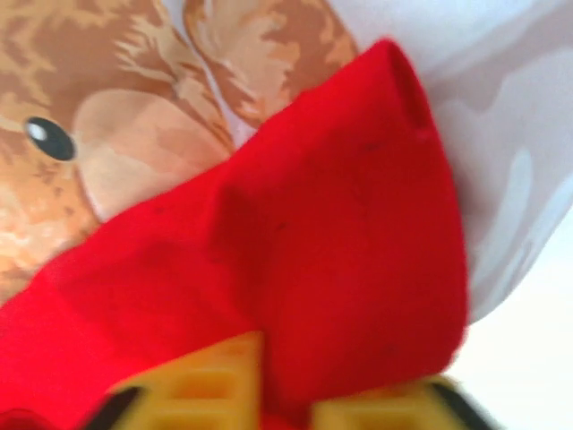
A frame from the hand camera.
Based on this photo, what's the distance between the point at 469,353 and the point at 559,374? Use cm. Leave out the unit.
4.3
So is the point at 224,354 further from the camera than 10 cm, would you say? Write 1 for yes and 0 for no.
0
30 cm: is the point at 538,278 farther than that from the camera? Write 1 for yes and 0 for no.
0
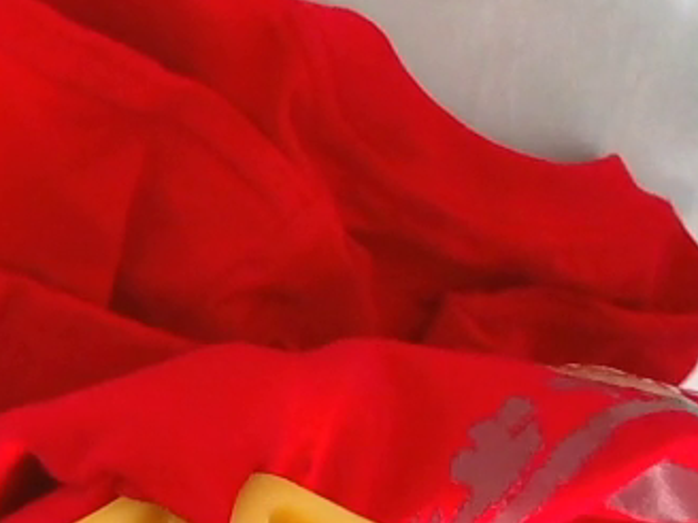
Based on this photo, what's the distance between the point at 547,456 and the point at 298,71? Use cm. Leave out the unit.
9.2
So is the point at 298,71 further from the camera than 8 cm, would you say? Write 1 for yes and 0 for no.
1
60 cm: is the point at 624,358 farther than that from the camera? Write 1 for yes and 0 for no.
0
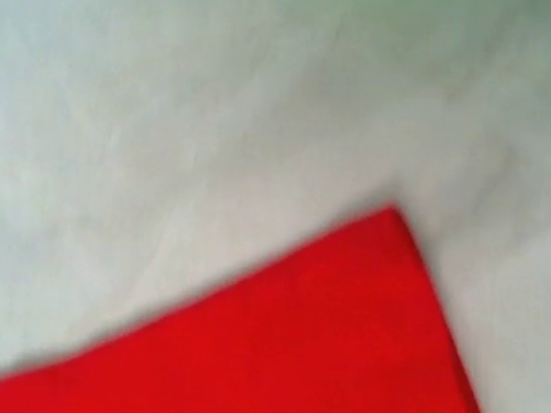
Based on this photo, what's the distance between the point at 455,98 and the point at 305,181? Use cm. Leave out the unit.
4.8
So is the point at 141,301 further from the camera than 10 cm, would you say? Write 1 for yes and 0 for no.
1
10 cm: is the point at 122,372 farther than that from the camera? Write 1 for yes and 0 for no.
1
